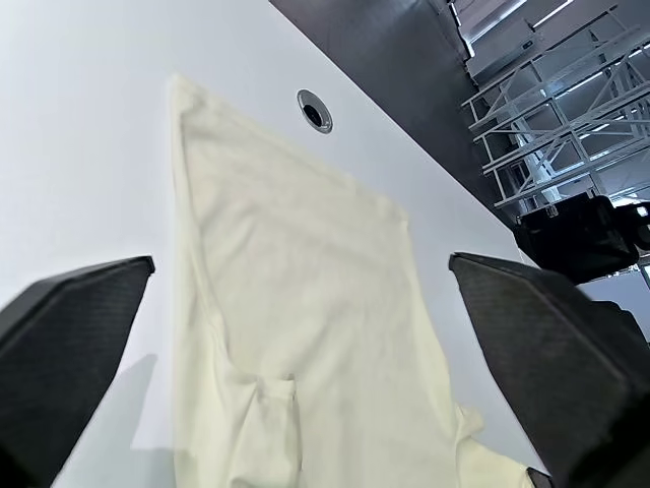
Operator: Depth to the spot at (317, 151), please.
[A] 23.9 inches
[B] 42.8 inches
[C] 13.4 inches
[D] 7.5 inches
Robot: C
Operator: The spot at (317, 151) to the spot at (67, 388), how far?
[A] 23.6 inches
[B] 12.4 inches
[C] 6.5 inches
[D] 45.1 inches
Robot: B
Operator: Checking: how far is the spot at (287, 398) from my camera right now?
[A] 15.5 inches
[B] 8.0 inches
Robot: B
Operator: Can you tell how far the spot at (187, 392) is from the camera?
[A] 6.6 inches
[B] 11.0 inches
[C] 3.9 inches
Robot: A
